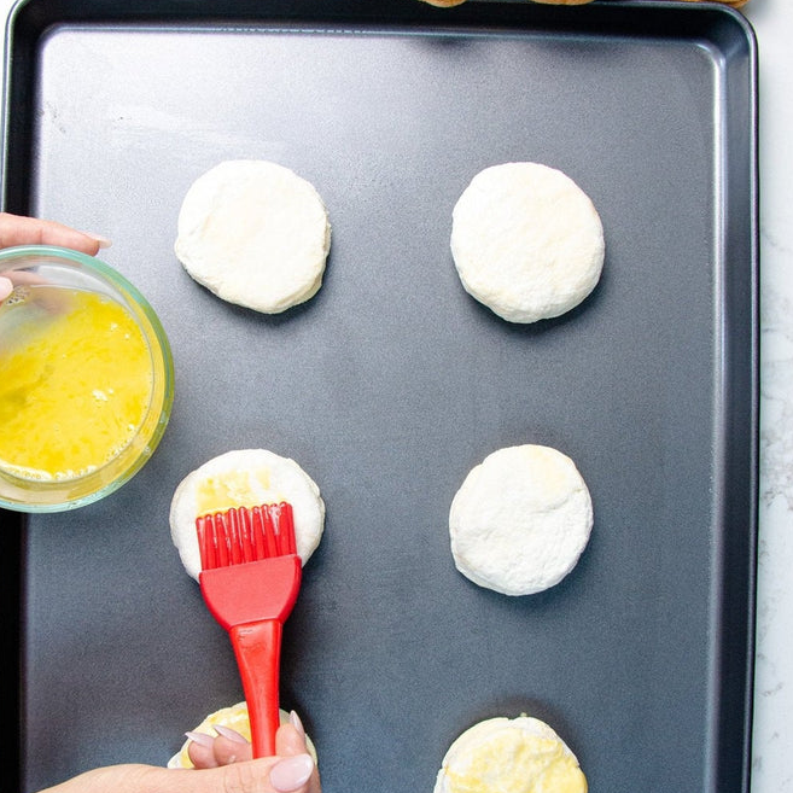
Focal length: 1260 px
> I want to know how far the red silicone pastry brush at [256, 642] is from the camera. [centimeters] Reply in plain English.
The red silicone pastry brush at [256, 642] appears at a camera distance of 52.4 cm.
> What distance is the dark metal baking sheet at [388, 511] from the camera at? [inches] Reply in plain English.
The dark metal baking sheet at [388, 511] appears at a camera distance of 22.8 in.
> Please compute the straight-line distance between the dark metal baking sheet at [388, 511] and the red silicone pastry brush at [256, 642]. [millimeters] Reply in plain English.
Between the dark metal baking sheet at [388, 511] and the red silicone pastry brush at [256, 642], the distance is 95 mm.
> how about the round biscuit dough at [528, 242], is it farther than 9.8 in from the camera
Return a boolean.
true
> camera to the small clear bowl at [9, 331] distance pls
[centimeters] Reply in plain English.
The small clear bowl at [9, 331] has a depth from the camera of 53.9 cm.
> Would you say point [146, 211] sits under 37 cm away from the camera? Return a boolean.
false
